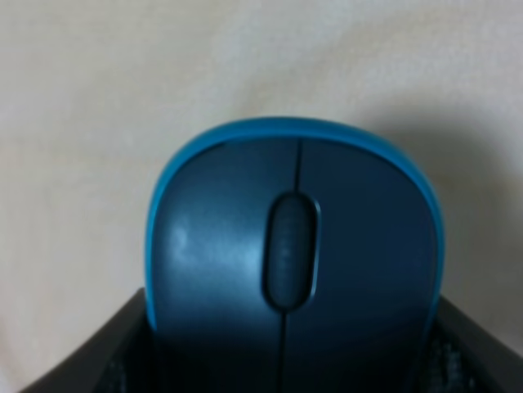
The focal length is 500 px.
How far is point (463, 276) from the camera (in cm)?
17.6
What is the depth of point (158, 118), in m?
0.168
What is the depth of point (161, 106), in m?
0.166
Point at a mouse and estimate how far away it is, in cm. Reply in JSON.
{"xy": [295, 247], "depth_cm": 9.2}
